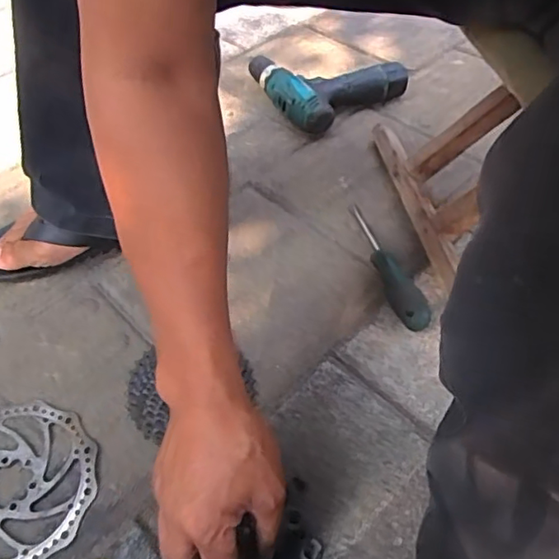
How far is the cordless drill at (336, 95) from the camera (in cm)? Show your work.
Edge pixels: (248, 71), (408, 79)
Physical span: about 25.0 cm
Span in pixels = sqrt((408 - 248)^2 + (79 - 71)^2) = 160 px
Focal length: about 570 px
Distance from the camera = focal length * physical span / span in pixels = 570 * 25.0 / 160 = 89.1 cm
